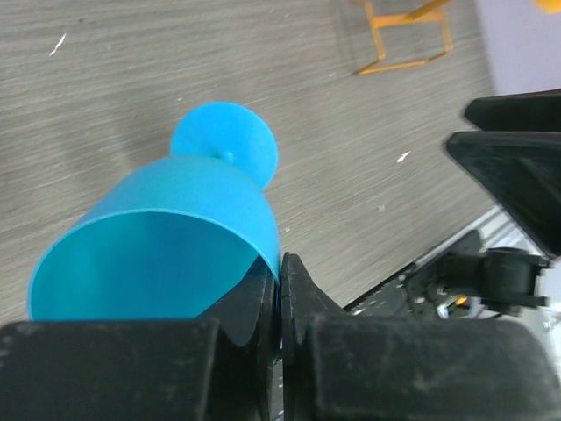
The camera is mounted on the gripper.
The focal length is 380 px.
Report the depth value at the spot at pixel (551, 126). 8.5 inches
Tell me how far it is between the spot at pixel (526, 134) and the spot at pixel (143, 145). 12.5 inches
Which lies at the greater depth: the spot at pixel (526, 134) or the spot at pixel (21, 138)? The spot at pixel (21, 138)
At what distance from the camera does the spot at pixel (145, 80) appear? 14.7 inches
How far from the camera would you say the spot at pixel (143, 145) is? 14.6 inches
